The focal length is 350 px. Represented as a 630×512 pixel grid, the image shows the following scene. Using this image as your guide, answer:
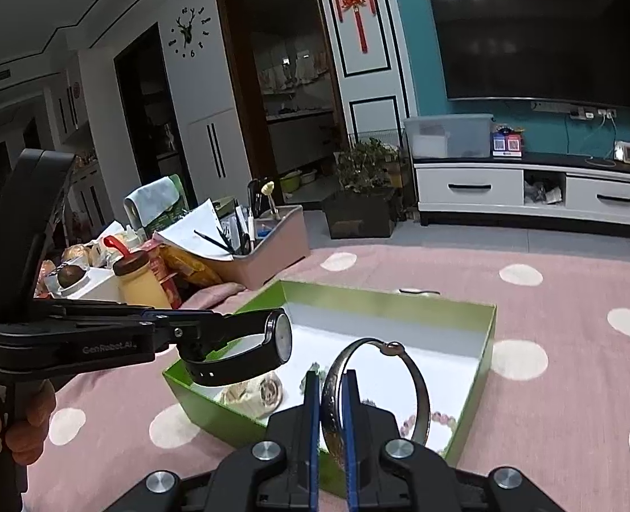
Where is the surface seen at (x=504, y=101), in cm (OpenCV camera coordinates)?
(107.0, -92.6, 168.0)

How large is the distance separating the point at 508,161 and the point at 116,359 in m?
1.865

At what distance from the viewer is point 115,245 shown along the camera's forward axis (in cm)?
49.2

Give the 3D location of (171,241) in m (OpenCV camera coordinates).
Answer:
(-0.241, -0.028, 0.559)

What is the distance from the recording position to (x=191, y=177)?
318.9 centimetres

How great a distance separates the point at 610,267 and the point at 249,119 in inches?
107.33

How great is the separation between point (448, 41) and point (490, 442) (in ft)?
6.831

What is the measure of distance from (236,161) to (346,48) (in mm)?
1320

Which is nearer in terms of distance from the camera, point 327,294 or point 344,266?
point 327,294

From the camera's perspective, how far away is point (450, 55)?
168.2 cm

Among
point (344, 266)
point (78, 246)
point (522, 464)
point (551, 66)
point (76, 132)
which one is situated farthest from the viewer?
point (76, 132)

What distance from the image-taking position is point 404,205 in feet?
6.845

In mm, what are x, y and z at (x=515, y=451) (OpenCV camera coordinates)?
(168, 161, 224)

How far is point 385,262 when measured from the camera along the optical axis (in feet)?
1.974

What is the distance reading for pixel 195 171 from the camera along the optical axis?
3133mm

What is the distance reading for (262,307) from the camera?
0.434 m

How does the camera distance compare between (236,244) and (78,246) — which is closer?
(236,244)

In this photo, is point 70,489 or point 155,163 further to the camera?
point 155,163

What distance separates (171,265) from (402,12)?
6.697 ft

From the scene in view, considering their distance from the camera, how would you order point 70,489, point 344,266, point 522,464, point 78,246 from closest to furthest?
point 522,464
point 70,489
point 344,266
point 78,246

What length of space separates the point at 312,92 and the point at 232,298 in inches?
156.28

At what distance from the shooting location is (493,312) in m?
0.298

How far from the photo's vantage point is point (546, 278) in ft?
1.482
